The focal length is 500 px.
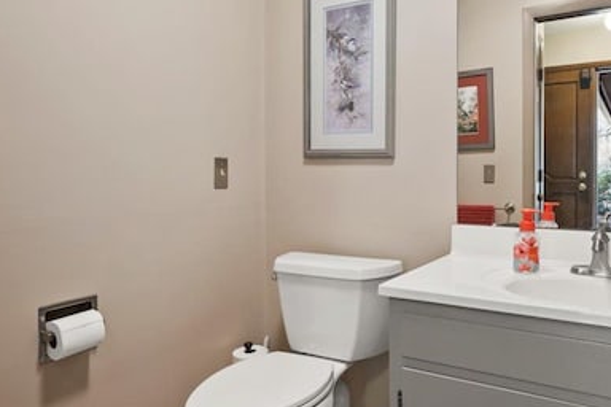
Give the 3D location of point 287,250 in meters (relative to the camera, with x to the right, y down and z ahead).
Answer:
(-0.07, 0.19, 2.16)

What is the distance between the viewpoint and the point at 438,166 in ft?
5.69

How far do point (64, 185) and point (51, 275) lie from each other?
0.85ft

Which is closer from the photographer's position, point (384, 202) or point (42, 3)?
point (42, 3)

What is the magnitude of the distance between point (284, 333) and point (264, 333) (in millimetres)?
99

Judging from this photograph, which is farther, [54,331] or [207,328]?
[207,328]

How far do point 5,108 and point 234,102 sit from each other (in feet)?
2.74

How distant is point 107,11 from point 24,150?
50 cm

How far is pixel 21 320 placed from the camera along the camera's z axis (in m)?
1.48

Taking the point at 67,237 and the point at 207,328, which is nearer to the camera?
the point at 67,237

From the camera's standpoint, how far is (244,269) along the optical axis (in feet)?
7.07

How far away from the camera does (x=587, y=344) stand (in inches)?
39.3

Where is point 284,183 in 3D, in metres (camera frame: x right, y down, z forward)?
(-0.08, -0.09, 2.15)

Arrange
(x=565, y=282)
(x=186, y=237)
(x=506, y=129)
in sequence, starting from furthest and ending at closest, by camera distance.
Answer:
(x=186, y=237) → (x=506, y=129) → (x=565, y=282)

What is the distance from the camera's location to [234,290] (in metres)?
2.12

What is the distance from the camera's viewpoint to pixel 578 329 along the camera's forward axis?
1.01m

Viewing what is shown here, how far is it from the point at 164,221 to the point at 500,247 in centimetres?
116

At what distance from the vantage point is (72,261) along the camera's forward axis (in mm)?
1580

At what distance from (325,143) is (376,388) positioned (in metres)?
0.97

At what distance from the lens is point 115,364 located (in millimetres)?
1716

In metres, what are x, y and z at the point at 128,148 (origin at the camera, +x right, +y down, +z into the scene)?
(-0.56, -0.18, 1.70)

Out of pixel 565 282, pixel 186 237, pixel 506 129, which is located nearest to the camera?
pixel 565 282

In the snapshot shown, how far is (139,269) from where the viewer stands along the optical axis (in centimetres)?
176
